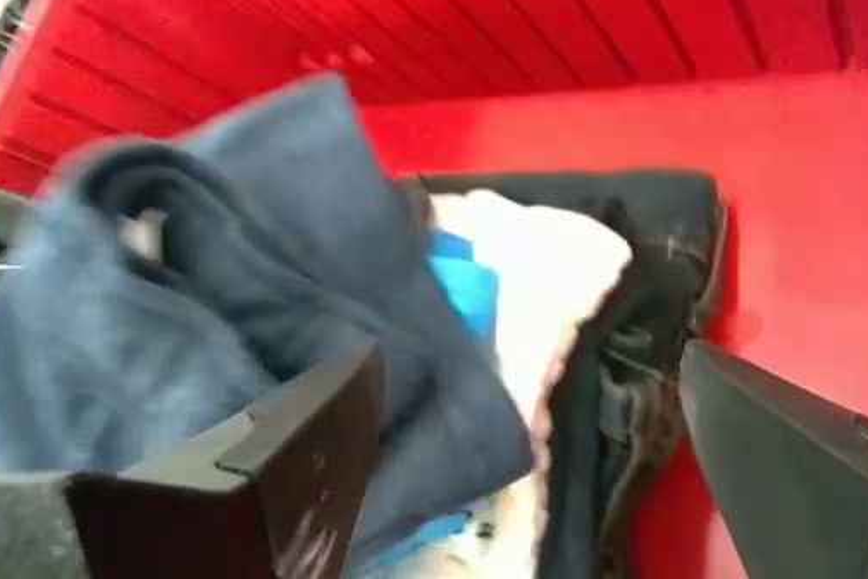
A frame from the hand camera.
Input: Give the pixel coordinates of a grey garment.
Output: [183, 286]
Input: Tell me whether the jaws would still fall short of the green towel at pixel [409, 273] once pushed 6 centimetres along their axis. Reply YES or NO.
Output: I don't see the green towel anywhere in the frame.
